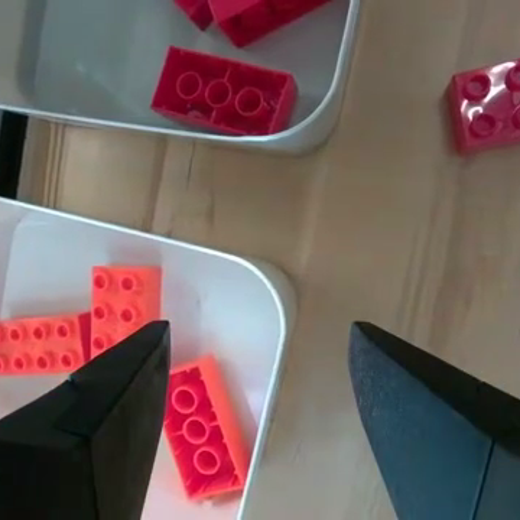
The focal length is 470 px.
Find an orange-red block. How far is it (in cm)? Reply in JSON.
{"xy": [210, 449], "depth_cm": 22.6}
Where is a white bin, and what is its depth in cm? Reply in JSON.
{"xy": [45, 58], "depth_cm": 26.6}
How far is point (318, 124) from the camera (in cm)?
17.4
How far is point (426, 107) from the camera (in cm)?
21.2
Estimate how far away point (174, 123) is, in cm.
24.8
